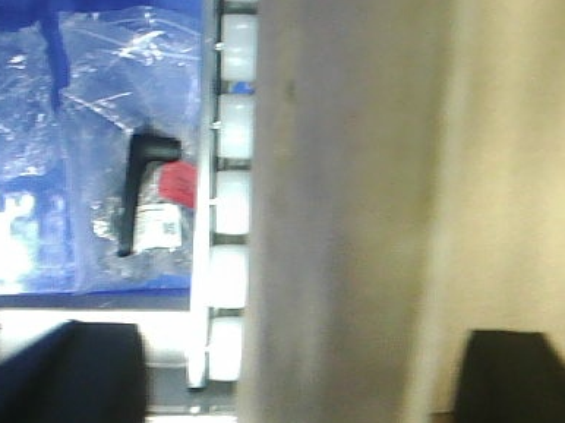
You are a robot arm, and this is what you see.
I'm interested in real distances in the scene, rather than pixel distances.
How long would a straight line from the point at (457, 391) to the point at (259, 182) be? Reply in plain English.
The point at (457, 391) and the point at (259, 182) are 2.5 inches apart.
Between the point at (278, 205) and the point at (191, 313), what's the distance? Reply in plain English.
Going straight from the point at (278, 205) to the point at (191, 313) covers 9.8 inches.
Which is closer to the camera if you compare the point at (455, 40) and the point at (278, 205)? Reply in plain English.
Comparing the point at (455, 40) and the point at (278, 205), the smaller distance from the camera belongs to the point at (455, 40).
What distance is there between the point at (413, 369) and the point at (448, 32)? Reply in plain English.
As the crow flies, the point at (413, 369) to the point at (448, 32) is 1.3 inches.
What's the z-distance of the point at (259, 182) from the camera? Reply in plain English.
The camera depth at the point at (259, 182) is 6.4 inches.
The point at (448, 32) or the point at (457, 391): which one is farther away from the camera? Reply in plain English.
Between the point at (448, 32) and the point at (457, 391), the more distant from the lens is the point at (457, 391).
between the point at (191, 313) and the point at (413, 369) which is further from camera
Reply in plain English.
Between the point at (191, 313) and the point at (413, 369), the one lying at greater depth is the point at (191, 313).
